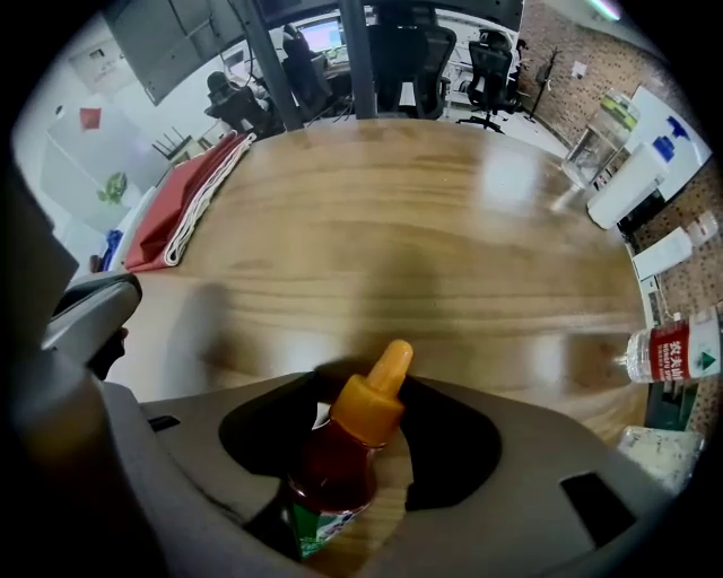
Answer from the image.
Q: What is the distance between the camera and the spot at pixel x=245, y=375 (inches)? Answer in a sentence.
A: The z-distance from the camera to the spot at pixel x=245, y=375 is 5.4in.
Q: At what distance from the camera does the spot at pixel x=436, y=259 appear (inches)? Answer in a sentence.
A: The camera is separated from the spot at pixel x=436, y=259 by 5.8in.
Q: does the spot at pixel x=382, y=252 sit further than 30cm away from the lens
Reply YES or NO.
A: NO
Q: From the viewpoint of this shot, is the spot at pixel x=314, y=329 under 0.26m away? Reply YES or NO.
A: YES
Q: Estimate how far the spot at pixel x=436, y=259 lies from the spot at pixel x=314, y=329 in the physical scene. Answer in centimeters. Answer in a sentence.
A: The actual distance between the spot at pixel x=314, y=329 and the spot at pixel x=436, y=259 is close to 12.5cm.
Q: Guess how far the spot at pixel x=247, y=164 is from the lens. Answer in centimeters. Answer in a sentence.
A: The spot at pixel x=247, y=164 lies at roughly 24.6cm from the camera.
